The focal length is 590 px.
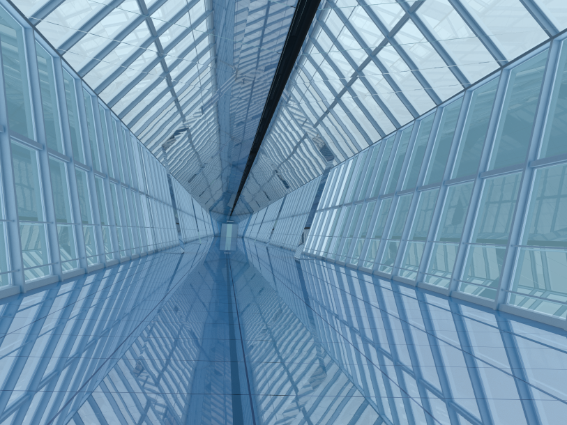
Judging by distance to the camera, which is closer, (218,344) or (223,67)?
(218,344)

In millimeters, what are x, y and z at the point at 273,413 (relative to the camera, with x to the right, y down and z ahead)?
(-49, 1052, 3691)

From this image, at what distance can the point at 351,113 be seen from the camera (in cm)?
1514

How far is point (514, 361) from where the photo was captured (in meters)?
5.49

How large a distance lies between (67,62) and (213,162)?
1392 centimetres

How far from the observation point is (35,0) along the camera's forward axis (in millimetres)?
9200

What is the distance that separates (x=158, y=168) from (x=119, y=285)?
15.3m

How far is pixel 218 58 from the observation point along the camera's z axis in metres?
9.91

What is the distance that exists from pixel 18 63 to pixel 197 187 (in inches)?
854

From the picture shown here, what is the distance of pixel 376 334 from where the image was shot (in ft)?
21.9

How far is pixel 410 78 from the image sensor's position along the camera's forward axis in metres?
11.7

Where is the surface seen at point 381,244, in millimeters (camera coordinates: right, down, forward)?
(2776, 861, 17589)

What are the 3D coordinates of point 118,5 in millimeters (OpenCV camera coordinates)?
(-2454, -2988, 8369)

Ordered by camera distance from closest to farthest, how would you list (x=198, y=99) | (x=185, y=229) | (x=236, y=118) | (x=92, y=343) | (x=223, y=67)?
(x=92, y=343), (x=223, y=67), (x=198, y=99), (x=236, y=118), (x=185, y=229)

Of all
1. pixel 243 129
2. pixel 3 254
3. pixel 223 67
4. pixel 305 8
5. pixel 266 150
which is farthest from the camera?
pixel 3 254

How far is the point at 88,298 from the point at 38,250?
53.4ft

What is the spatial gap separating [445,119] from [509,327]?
92.4 ft

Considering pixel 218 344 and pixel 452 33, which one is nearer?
pixel 218 344

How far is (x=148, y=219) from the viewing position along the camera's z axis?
24.9m

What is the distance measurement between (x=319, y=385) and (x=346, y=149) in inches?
784

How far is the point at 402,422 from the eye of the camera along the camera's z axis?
11.9ft

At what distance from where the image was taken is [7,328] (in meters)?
6.03

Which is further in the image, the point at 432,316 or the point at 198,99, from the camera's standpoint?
the point at 198,99
